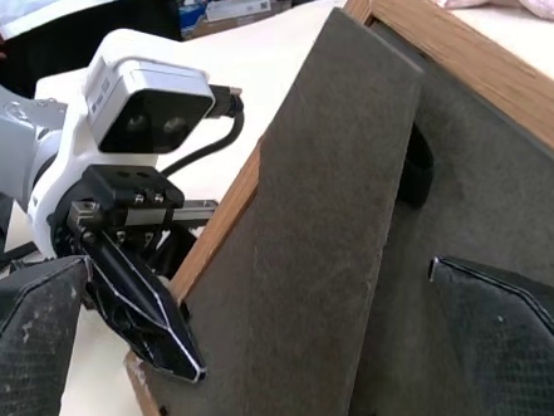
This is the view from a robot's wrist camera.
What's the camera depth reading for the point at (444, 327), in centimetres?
10.9
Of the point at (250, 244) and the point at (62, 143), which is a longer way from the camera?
point at (62, 143)
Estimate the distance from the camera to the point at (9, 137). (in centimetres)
23.8
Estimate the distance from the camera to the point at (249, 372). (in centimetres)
14.1
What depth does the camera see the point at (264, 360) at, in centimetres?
13.5
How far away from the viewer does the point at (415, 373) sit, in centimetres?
11.3
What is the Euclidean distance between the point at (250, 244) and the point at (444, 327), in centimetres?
6.6
